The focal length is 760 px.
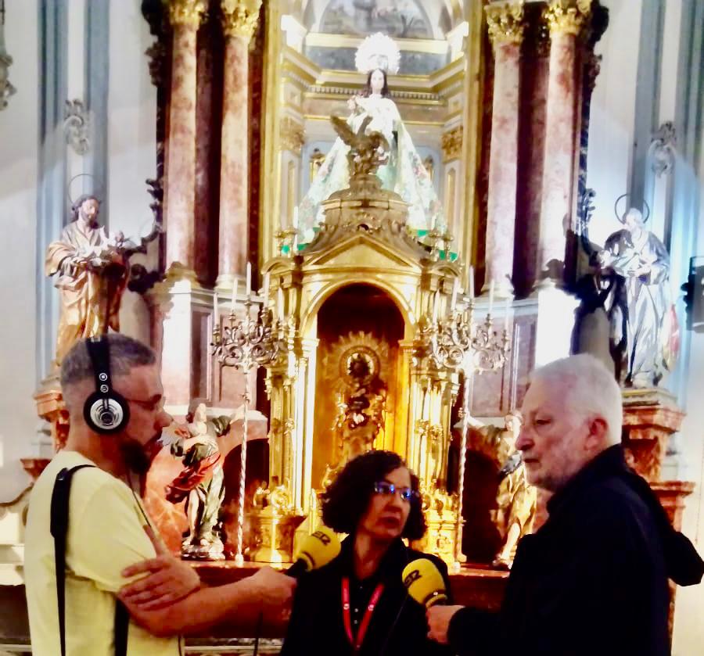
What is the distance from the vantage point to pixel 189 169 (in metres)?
6.95

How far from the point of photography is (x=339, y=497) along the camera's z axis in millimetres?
2609

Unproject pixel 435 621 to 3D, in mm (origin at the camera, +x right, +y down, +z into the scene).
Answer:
(230, 809, 2107)

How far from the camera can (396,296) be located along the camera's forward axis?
5988 millimetres

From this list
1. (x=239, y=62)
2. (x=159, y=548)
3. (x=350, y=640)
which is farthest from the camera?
(x=239, y=62)

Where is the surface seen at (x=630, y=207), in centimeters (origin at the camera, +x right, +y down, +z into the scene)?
(259, -112, 712)

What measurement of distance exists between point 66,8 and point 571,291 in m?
5.32

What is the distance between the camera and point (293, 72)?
7.84 metres

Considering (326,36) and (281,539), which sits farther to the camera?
(326,36)

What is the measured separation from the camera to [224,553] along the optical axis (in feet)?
20.9

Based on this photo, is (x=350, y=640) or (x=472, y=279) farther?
(x=472, y=279)

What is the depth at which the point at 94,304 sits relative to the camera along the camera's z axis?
6535 millimetres

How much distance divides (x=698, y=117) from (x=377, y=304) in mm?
3639

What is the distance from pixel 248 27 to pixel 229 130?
978 mm

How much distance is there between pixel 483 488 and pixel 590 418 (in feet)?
16.5

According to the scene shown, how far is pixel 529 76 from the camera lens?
7211 millimetres

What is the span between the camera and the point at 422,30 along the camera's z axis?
27.0 feet

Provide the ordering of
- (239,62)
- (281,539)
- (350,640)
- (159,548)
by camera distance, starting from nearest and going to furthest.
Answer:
(159,548) < (350,640) < (281,539) < (239,62)

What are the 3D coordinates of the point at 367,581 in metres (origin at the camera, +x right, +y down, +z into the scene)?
(0.05, 0.80, 2.40)

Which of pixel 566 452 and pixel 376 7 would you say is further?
pixel 376 7

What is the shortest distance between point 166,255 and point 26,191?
1.42 metres

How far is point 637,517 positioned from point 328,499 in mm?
1290

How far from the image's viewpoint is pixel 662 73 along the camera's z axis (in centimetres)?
719
